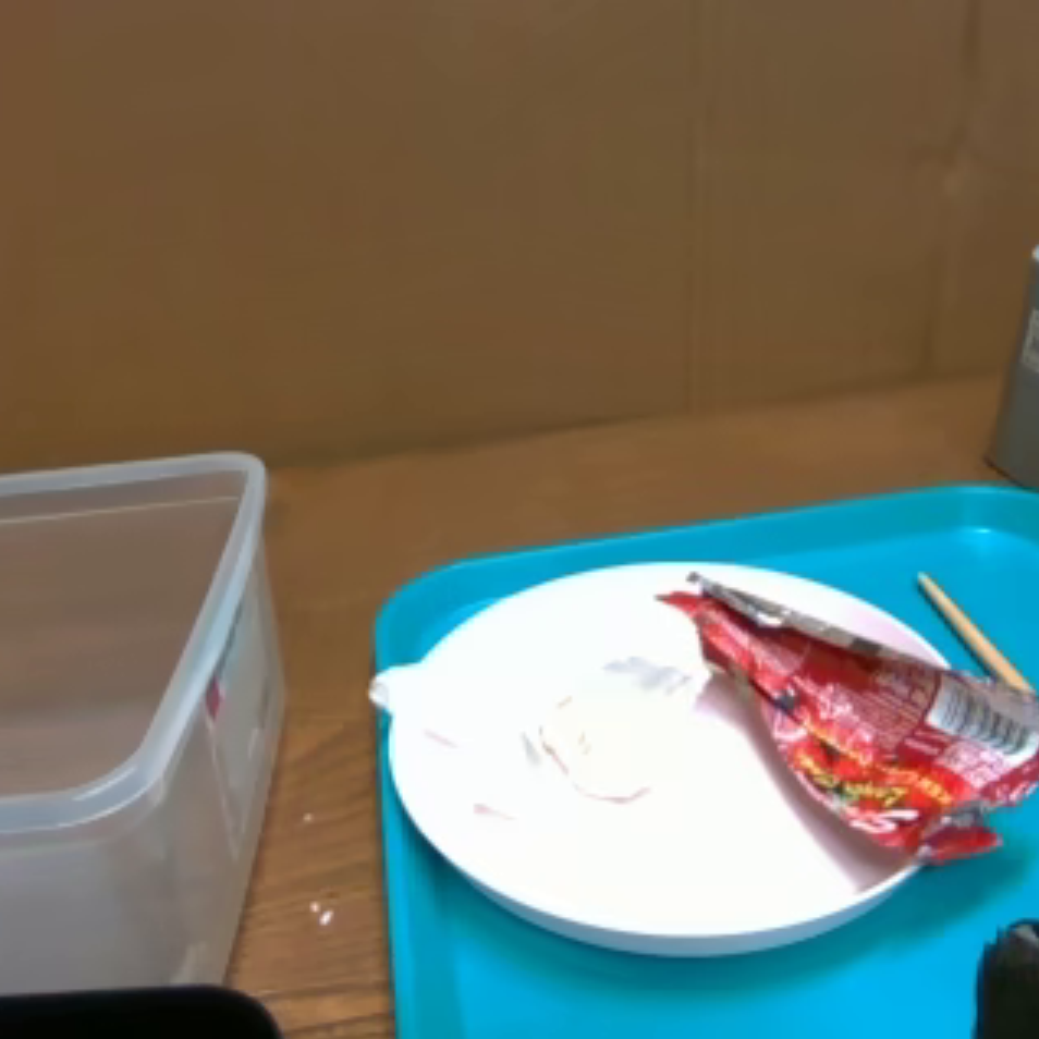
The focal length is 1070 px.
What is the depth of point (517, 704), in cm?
37.5
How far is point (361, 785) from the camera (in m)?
0.371
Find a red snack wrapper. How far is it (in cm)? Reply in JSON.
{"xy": [919, 746], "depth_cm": 30.9}
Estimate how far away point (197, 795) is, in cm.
27.5
